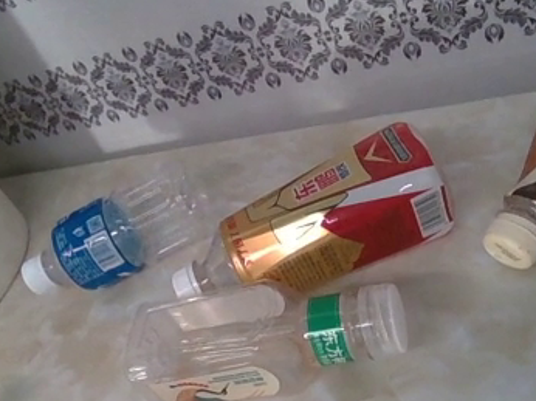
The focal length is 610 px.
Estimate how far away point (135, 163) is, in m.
0.615
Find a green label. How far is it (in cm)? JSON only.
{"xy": [326, 333], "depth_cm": 32.9}
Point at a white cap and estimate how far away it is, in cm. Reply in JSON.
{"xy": [515, 240], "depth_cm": 33.7}
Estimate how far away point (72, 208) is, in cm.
61.1
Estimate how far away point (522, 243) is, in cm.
33.6
